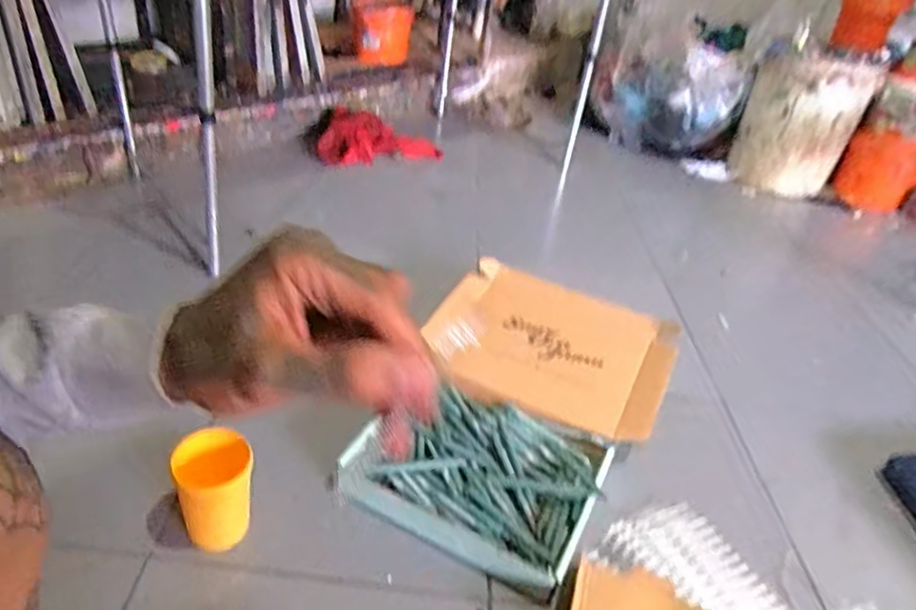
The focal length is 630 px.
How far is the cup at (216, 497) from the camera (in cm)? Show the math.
Edges: (212, 426), (212, 552)
Physical size ≈ 15.0 cm
Size in the image = 552 − 426 = 126 px
Distance = focal length × physical size / size in the image = 630 × 15.0 / 126 = 75.0 cm
